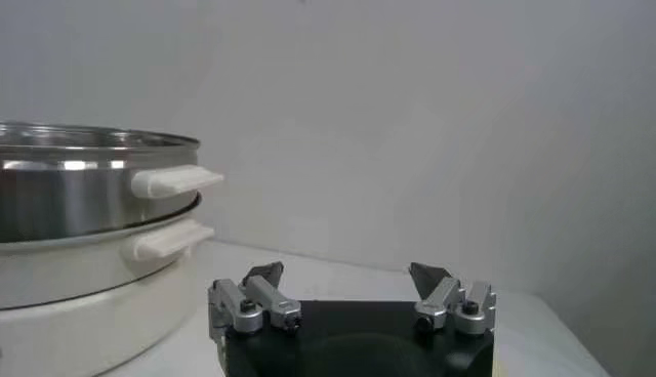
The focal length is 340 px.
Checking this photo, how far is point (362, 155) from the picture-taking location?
59.8 cm

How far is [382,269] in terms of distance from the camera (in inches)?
24.55

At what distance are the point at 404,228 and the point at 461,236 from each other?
9.9 cm

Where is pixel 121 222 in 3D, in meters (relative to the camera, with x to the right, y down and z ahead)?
(-0.185, 0.029, 0.293)

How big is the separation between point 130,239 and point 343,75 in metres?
0.424

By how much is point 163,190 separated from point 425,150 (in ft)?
1.385

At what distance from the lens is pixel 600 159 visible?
523 mm

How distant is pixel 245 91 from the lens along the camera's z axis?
627 millimetres

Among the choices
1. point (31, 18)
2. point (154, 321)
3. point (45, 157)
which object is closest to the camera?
point (45, 157)

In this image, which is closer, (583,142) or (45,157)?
(45,157)

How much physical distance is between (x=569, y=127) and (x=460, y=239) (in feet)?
0.804

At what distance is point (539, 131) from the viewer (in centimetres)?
53.3

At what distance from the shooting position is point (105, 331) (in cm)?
30.4

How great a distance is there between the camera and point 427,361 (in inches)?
5.01

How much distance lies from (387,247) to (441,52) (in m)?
0.345

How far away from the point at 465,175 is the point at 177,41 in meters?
0.590

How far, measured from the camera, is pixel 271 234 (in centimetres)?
66.2

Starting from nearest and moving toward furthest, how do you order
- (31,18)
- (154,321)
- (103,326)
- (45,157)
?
(45,157), (103,326), (154,321), (31,18)

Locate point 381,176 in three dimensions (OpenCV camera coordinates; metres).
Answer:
(0.089, -0.024, 0.598)

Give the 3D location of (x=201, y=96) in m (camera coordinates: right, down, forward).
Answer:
(-0.253, -0.180, 0.648)

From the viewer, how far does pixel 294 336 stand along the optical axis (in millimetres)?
143

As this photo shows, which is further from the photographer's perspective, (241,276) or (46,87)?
(46,87)

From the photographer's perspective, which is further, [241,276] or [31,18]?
[31,18]
